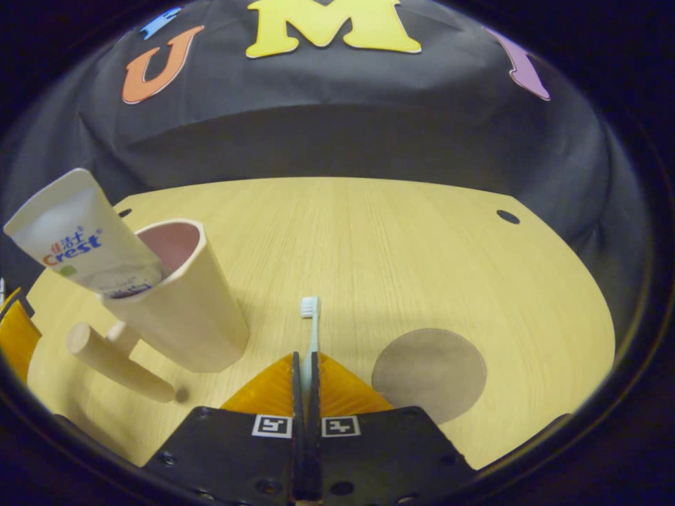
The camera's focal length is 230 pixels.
* **camera-to-point (263,214) distance:** 316 millimeters
* **point (189,198) minus point (358,287) depth:** 177 millimeters
* **more remote of point (169,134) and point (297,277):** Point (169,134)
* **estimated depth of point (147,143):** 330 millimeters
* **Euclidean point (271,174)–point (189,198):** 184 millimeters
* **Distance (point (297,277), point (147,143)):** 541 millimeters
* **camera depth of point (271,174):** 437 millimeters
